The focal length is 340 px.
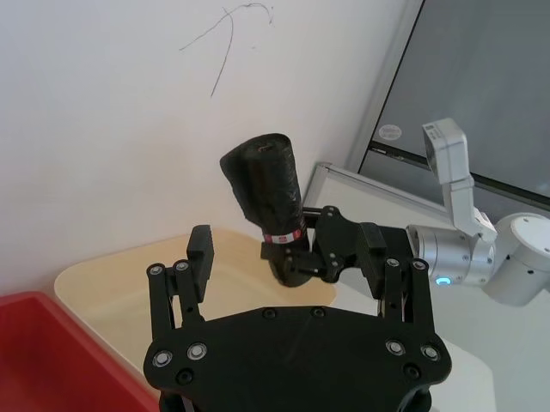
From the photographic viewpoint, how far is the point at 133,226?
448 mm

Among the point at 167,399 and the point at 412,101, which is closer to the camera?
the point at 167,399

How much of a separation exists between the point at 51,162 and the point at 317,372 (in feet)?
1.09

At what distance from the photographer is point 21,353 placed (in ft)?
1.07

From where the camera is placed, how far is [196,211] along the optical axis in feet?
1.82

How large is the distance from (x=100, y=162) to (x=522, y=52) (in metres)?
1.07

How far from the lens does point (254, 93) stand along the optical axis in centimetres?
54.7

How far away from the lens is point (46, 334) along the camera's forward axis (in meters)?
0.32

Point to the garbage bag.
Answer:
[267,184]

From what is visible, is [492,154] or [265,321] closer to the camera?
[265,321]

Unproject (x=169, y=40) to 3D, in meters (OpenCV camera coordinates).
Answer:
(-0.116, -0.186, 0.374)

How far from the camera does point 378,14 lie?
82.6cm

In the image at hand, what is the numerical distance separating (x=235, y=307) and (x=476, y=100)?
89.2 centimetres

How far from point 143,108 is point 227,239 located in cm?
33.3

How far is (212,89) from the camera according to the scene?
462mm

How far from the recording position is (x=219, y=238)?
0.65 meters

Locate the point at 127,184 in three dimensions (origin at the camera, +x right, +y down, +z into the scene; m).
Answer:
(-0.180, -0.028, 0.414)

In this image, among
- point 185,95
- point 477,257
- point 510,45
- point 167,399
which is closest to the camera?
point 167,399
